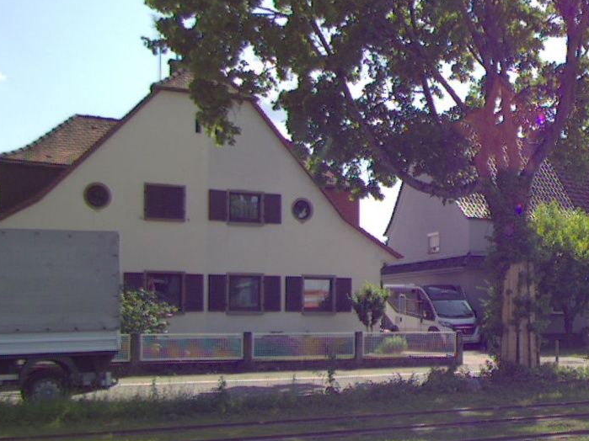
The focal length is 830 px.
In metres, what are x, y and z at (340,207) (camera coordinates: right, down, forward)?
(1.84, -0.50, 32.78)

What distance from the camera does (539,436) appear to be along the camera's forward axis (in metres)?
9.45

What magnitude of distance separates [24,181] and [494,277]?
17.3 metres

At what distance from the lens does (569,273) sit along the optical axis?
33.6m

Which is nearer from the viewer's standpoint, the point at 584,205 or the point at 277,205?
the point at 277,205

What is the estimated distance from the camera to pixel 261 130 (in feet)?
99.1

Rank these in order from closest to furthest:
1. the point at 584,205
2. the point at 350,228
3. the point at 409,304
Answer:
1. the point at 350,228
2. the point at 409,304
3. the point at 584,205

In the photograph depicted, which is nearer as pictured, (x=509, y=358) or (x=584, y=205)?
(x=509, y=358)

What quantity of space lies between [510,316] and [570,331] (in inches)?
899

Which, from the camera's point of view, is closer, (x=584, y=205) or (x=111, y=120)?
(x=111, y=120)

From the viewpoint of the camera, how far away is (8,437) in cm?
1090

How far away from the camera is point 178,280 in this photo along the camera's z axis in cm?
2895

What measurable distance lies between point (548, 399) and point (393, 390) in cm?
267

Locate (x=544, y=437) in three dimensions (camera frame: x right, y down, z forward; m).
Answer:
(2.98, 2.51, 9.52)

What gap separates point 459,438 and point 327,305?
68.1 ft

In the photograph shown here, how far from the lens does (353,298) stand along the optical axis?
28.8 metres

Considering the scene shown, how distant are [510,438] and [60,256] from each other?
8.13m

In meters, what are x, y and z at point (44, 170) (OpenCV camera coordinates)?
(-7.75, -1.44, 29.72)

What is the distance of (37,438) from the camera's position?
10788 mm

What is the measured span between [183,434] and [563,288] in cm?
2581

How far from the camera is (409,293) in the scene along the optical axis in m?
35.8

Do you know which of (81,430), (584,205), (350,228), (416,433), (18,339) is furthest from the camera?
(584,205)

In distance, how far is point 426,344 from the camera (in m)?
24.9
